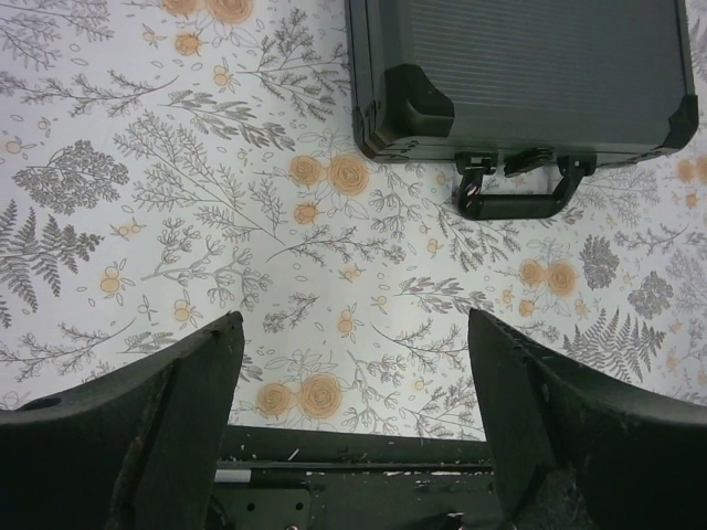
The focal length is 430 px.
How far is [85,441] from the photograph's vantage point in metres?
0.063

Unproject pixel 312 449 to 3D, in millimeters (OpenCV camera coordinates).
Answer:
(-42, 162, 380)

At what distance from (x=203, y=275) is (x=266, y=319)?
0.209ft

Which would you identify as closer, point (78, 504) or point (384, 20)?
point (78, 504)

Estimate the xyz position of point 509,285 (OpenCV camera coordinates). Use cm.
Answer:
(15.6, 2.0, 45.2)

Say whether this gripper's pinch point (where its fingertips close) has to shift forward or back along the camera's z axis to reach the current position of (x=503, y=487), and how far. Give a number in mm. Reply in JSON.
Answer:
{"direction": "back", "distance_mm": 36}

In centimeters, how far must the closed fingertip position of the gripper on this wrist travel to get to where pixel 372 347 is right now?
25.7

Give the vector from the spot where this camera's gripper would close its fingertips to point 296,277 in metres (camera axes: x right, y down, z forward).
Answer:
(-0.054, -0.010, 0.232)

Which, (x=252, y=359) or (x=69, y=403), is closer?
(x=69, y=403)

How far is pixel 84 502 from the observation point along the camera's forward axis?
6.5 cm

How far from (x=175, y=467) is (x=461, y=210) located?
366mm

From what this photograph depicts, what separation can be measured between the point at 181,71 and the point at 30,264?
19.2 centimetres

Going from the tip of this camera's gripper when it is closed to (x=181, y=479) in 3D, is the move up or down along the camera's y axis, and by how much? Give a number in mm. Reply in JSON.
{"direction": "down", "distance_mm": 29}

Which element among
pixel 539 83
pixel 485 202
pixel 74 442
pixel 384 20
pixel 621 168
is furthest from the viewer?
pixel 621 168

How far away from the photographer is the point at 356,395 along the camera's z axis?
1.284 feet

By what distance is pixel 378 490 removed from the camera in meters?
0.390

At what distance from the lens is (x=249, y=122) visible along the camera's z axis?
1.230 feet

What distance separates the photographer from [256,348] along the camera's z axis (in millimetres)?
366

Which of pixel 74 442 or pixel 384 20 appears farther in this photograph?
pixel 384 20

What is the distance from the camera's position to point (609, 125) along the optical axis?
0.380 meters

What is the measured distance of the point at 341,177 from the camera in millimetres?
399

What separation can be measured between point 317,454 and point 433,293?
7.19 inches

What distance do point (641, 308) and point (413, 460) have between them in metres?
0.330

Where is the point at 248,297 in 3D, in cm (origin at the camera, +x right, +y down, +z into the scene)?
(-9.5, 2.6, 36.6)

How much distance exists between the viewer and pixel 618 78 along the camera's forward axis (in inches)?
15.18

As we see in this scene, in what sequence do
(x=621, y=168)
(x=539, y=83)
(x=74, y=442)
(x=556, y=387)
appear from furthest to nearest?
(x=621, y=168)
(x=539, y=83)
(x=556, y=387)
(x=74, y=442)

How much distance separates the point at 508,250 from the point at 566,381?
1.274 feet
